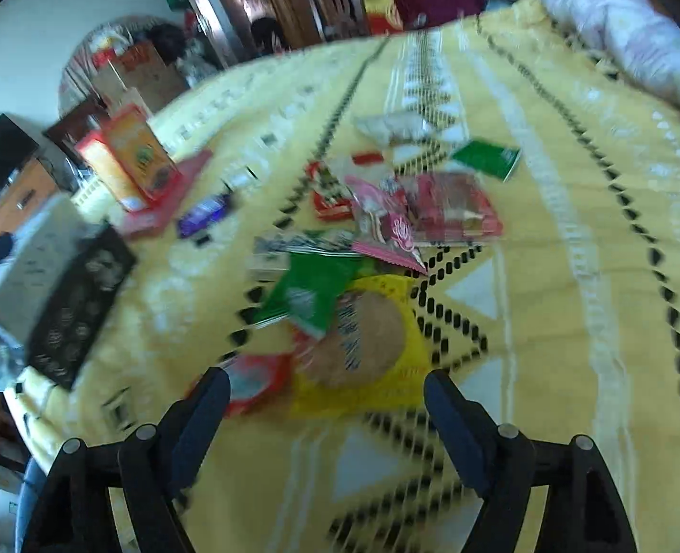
the point at column 403, row 96 camera depth: 0.380 m
pixel of the round biscuit: column 362, row 344
the point at column 359, row 486 depth from viewpoint: 0.113 m
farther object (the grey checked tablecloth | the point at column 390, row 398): not in the image
